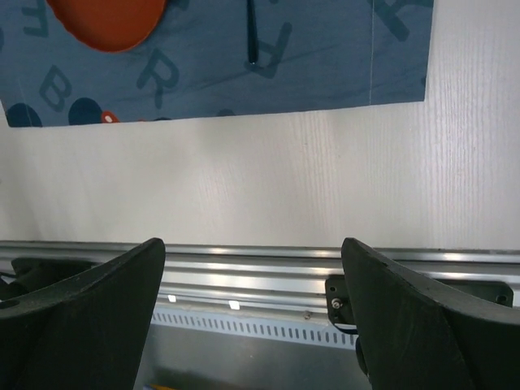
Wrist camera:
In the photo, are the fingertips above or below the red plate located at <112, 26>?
below
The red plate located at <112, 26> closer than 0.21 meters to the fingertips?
no
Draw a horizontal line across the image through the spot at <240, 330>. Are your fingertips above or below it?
above
